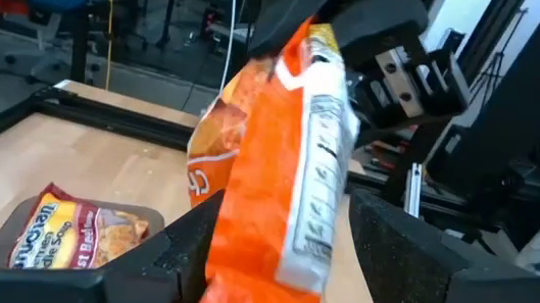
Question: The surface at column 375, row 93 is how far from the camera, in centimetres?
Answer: I'd say 21.4 cm.

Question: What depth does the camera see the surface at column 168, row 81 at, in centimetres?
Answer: Somewhere near 332.3 cm.

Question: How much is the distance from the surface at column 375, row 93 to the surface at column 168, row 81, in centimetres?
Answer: Estimated: 336.9 cm.

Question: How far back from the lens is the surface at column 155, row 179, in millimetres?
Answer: 544 mm or so.

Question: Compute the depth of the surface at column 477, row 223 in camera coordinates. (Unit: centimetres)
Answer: 75.6 cm.

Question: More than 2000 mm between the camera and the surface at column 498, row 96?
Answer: Yes.

